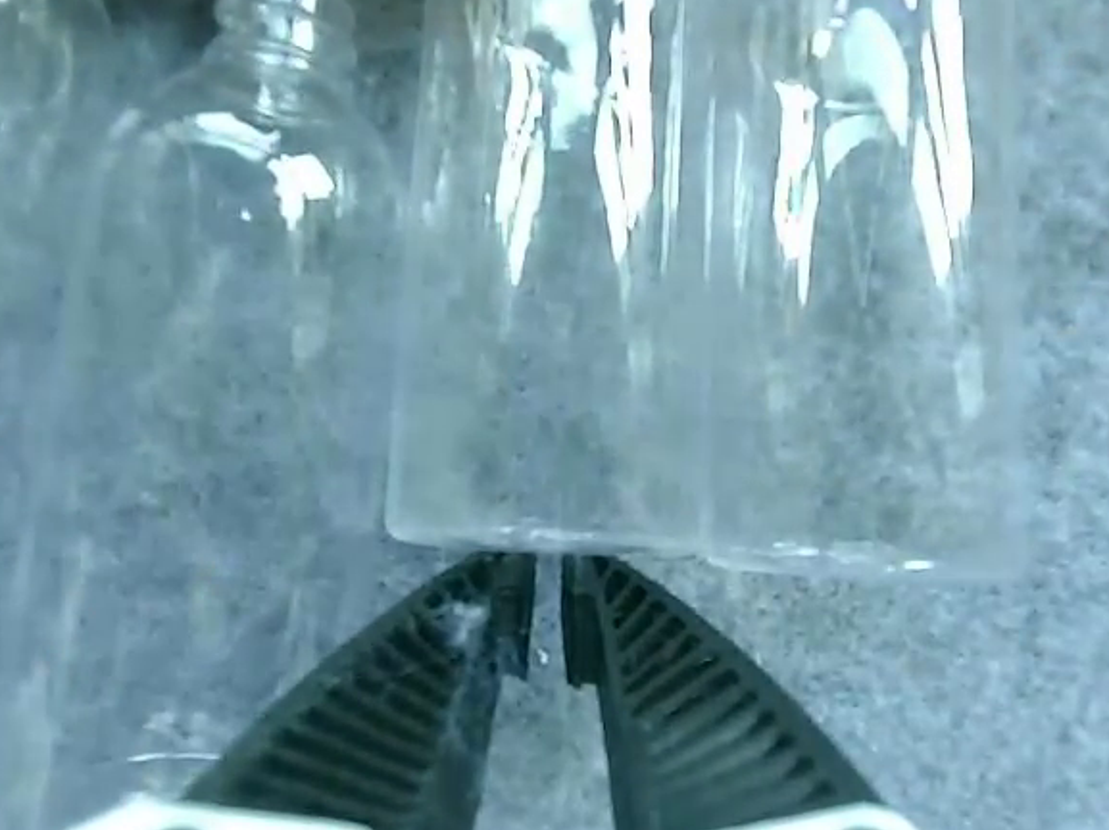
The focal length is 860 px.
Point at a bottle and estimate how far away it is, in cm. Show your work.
Location: (193, 561)
Opposite edges: (51, 392), (384, 437)
Size in the image = √((384 - 51)² + (437 - 392)²) = 336 px
True size ≈ 5.1 cm
Depth = focal length · true size / size in the image = 860 · 5.1 / 336 = 13.1 cm
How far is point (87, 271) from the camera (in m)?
0.135
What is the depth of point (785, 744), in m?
0.087
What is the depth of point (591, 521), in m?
0.135
